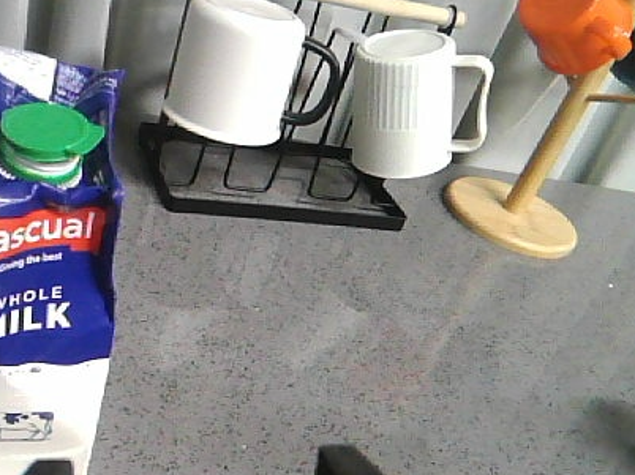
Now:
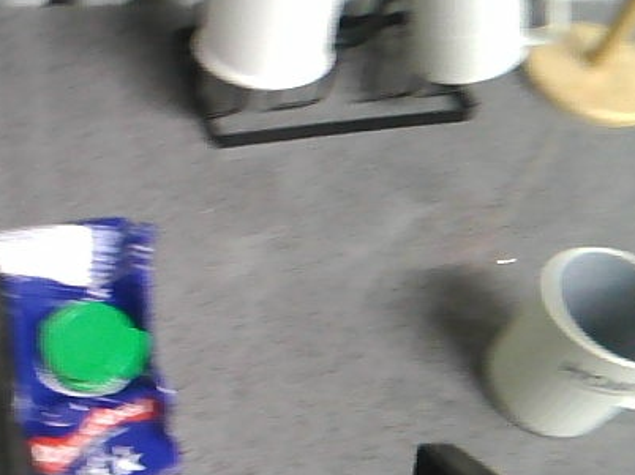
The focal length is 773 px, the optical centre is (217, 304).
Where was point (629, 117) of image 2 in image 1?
[541, 249]
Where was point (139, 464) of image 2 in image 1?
[65, 318]
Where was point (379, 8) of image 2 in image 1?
[322, 144]
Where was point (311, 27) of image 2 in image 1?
[267, 94]
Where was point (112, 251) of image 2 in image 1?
[77, 91]
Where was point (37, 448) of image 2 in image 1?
out of view
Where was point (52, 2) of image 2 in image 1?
hidden
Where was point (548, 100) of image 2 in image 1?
[471, 230]
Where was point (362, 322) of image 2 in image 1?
[299, 360]
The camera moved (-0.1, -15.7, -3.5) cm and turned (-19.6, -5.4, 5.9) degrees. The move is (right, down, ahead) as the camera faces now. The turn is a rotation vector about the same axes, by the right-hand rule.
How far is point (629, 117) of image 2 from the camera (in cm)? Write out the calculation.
In image 1: (541, 249)
Lens distortion: small
With the camera's turn undone = (541, 249) rotated by (19.6, 5.4, -5.9) degrees = (646, -89)
Disparity in y = -89 − 117 = -206 px
Pixels from centre = -89 − 304 = -393 px
Depth = (focal length × move down − pixels from centre × move ahead) / disparity = (773 × (-15.7) − (-393) × (-3.5)) / (-206) = (-12136.1 − 1375.5) / (-206) = -13511.6 / (-206) = 65.6 cm
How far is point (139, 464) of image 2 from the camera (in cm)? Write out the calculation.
In image 1: (65, 318)
Lens distortion: small
With the camera's turn undone = (65, 318) rotated by (19.6, 5.4, -5.9) degrees = (123, 59)
Disparity in y = 59 − 464 = -405 px
Pixels from centre = 59 − 304 = -245 px
Depth = (focal length × move down − pixels from centre × move ahead) / disparity = (773 × (-15.7) − (-245) × (-3.5)) / (-405) = (-12136.1 − 857.5) / (-405) = -12993.6 / (-405) = 32.1 cm
